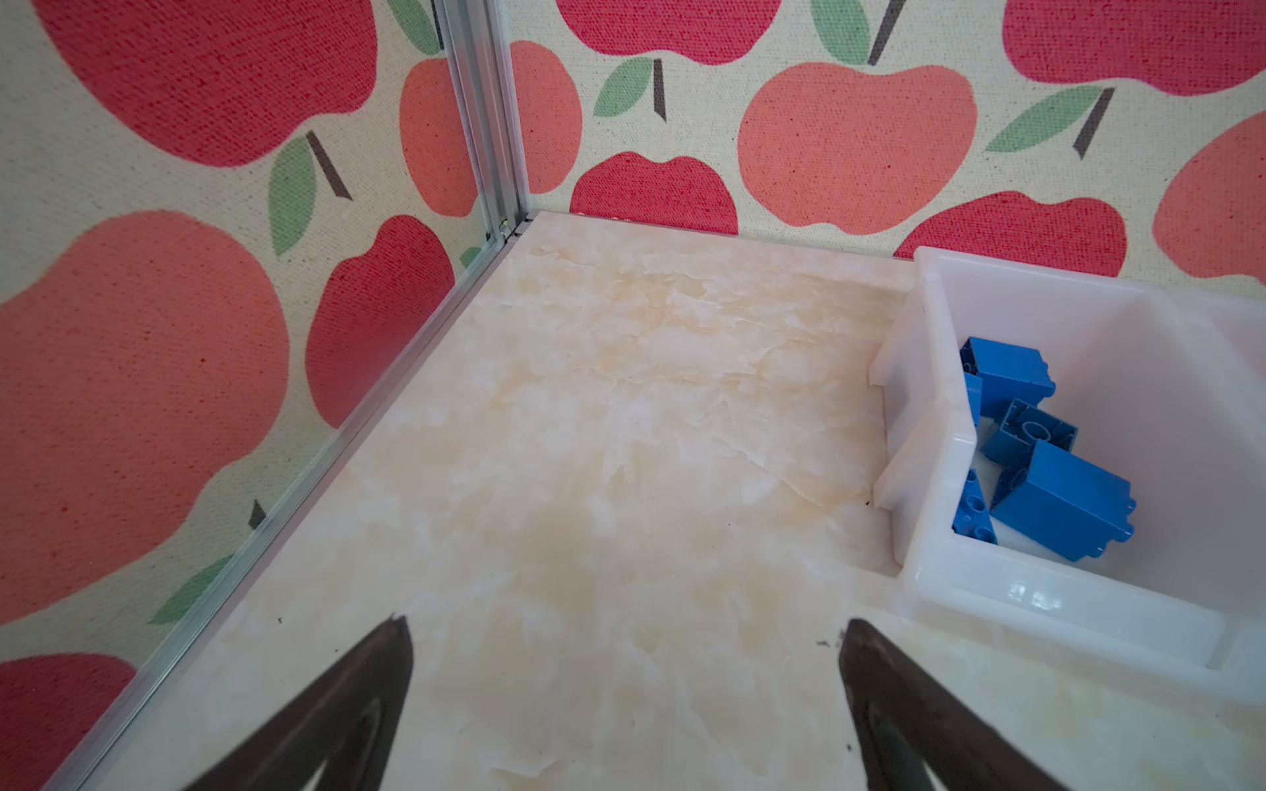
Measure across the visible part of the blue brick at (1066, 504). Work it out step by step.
Real size ≈ 4.3 cm
Edge pixels: (1046, 546), (1087, 462)
Size in the image = sqrt((1087 - 1046)^2 + (546 - 462)^2) = 93 px
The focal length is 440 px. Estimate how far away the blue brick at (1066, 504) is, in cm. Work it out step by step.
Distance = focal length * real size / size in the image = 440 * 4.3 / 93 = 20.3 cm
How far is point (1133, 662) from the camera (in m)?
0.166
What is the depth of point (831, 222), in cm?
42.8
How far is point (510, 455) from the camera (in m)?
0.260
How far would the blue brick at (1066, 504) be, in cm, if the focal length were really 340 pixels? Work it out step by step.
Distance = focal length * real size / size in the image = 340 * 4.3 / 93 = 15.7 cm
